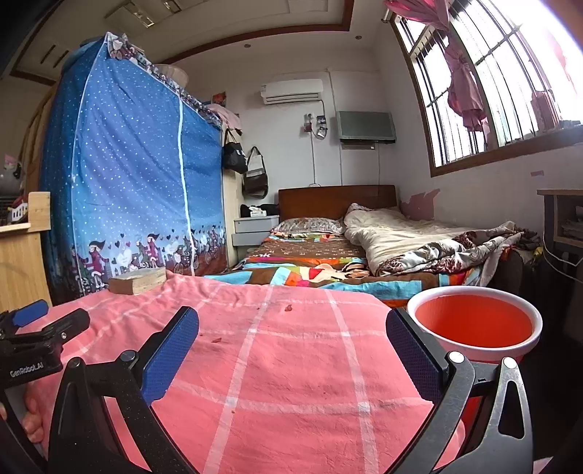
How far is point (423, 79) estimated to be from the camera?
1.421 m

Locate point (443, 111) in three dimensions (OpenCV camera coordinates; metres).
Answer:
(1.317, -1.127, 1.323)

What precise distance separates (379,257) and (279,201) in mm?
1905

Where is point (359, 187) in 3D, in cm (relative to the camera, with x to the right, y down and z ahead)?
(84.8, -67.6, 255.2)

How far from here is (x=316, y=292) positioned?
38.7 centimetres

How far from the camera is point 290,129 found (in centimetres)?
261.0

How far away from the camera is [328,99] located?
8.150ft

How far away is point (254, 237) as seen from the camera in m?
2.284

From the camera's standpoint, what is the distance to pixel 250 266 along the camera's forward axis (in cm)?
99.8

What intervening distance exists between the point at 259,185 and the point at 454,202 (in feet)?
6.980

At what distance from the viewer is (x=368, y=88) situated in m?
2.377

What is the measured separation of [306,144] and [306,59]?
142.2cm

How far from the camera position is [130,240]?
2.697 feet

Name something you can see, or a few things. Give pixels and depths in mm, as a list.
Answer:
- book [138,280]: 378 mm
- cloth [292,383]: 167 mm
- bucket [474,321]: 344 mm

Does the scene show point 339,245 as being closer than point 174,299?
No

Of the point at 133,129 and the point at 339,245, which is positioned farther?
the point at 339,245

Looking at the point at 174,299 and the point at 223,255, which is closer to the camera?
the point at 174,299

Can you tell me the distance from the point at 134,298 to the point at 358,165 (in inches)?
107.46
